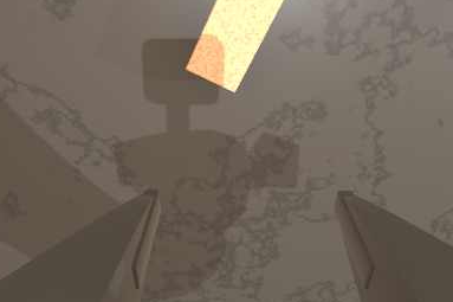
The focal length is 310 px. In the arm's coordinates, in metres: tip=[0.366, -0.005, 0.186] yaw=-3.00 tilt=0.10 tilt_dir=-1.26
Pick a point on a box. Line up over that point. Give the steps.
Box: pixel (237, 25)
Where the gripper would land: (242, 88)
Error right in the picture ≈ -0.005 m
Error up in the picture ≈ 0.052 m
Picture right, in the arm's axes = (cos(yaw), sin(yaw)) = (cos(-3.00), sin(-3.00)) = (-0.990, -0.141)
Picture up, in the arm's axes = (-sin(yaw), cos(yaw)) = (0.141, -0.990)
Move = error right * picture right + error up * picture up = -0.005 * (-0.990, -0.141) + 0.052 * (0.141, -0.990) = (0.012, -0.051) m
Goal = tip + move = (0.366, -0.005) + (0.012, -0.051) = (0.378, -0.056) m
Distance to move = sqrt(0.012^2 + (-0.051)^2) = 0.052 m
Already lined up (within 0.02 m)? 0.052 >= 0.02, so no
